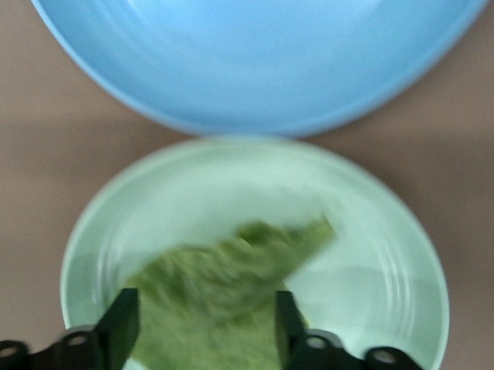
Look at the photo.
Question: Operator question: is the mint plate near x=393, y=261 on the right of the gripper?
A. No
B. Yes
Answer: B

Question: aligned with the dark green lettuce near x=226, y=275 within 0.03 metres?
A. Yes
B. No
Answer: A

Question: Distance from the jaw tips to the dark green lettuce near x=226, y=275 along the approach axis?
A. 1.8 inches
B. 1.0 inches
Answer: B

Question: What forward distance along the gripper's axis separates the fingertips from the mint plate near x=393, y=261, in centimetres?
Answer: 2.0 centimetres.

